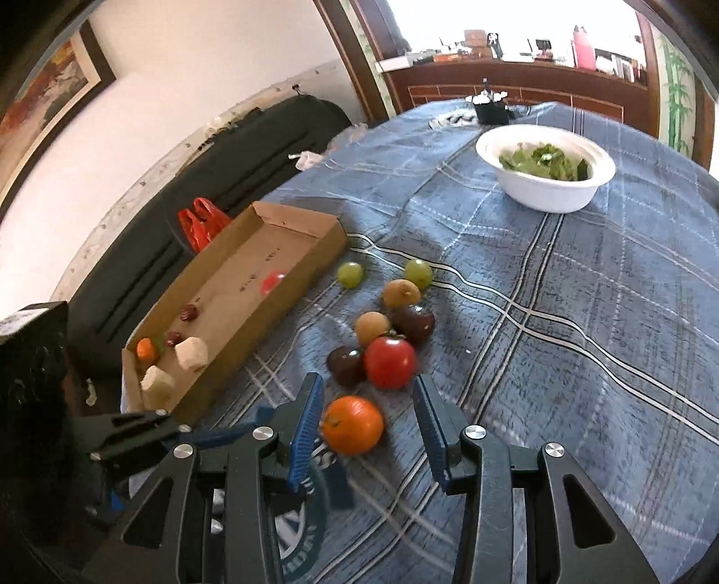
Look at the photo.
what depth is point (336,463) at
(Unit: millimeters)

roughly 157 millimeters

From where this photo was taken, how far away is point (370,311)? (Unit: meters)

roughly 0.216 meters

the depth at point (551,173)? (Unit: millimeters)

roughly 195 millimeters

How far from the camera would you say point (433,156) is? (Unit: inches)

roughly 13.7 inches

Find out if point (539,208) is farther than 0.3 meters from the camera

no

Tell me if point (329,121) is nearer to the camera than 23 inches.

no

